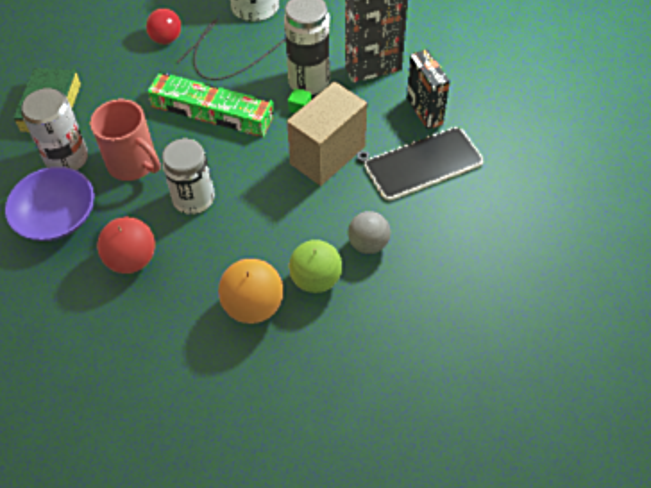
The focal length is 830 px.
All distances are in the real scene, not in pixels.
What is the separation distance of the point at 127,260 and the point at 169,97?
0.299 meters

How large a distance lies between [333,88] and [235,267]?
0.305 m

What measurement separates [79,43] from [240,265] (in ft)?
1.880

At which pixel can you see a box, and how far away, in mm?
[211,104], 1230 mm

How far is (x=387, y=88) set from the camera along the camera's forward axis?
4.232 ft

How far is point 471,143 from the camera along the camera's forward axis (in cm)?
121.7

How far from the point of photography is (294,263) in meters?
1.060

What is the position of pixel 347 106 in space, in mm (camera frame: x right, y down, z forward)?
(30, -191, 1143)

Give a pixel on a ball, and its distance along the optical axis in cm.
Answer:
(163, 25), 130.8 cm

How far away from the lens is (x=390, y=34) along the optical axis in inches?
48.68

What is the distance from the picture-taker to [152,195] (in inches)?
46.69

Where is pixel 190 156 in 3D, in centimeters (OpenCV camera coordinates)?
(-18.1, -11.8, 109.2)

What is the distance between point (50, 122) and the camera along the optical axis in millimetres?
1111

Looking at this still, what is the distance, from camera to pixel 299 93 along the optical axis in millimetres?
1251

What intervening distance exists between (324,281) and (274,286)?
0.067m

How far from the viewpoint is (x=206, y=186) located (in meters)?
1.132
